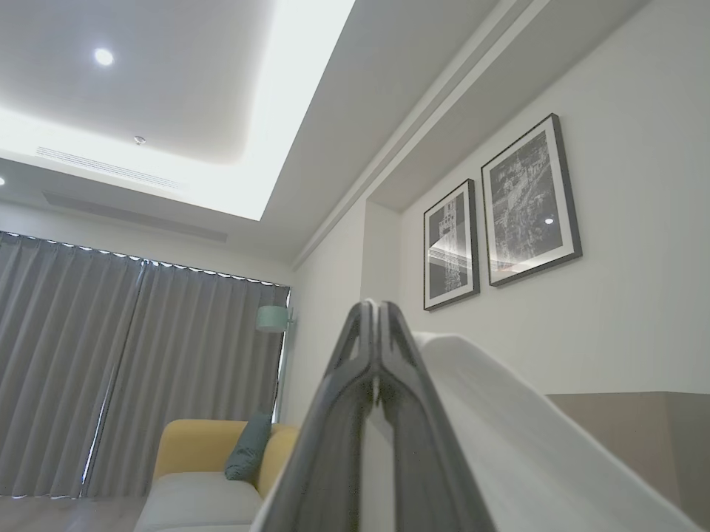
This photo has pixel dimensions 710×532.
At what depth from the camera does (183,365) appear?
3440 millimetres

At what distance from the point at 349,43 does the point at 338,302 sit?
61.21 inches

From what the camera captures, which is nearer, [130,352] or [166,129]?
[166,129]

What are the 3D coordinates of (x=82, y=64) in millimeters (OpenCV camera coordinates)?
(-1564, -1160, 2117)

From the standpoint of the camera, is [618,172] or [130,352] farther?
[130,352]

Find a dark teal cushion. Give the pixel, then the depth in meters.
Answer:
[248,448], 2.255 meters

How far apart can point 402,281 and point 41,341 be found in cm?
310.0

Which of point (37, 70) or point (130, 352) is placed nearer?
point (37, 70)

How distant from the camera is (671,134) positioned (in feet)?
3.428

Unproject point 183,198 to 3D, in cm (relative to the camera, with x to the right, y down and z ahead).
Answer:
(-141.6, -55.7, 305.7)

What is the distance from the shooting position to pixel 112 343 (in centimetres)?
326.9

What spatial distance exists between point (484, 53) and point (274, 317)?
2631 mm

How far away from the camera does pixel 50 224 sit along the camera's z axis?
3.350 metres

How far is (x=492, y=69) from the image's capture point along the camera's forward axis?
1537mm

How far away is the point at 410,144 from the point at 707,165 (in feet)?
4.485

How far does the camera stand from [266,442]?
2.248 meters

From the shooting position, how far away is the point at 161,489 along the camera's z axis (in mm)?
1867

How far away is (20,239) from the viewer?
325.2 centimetres
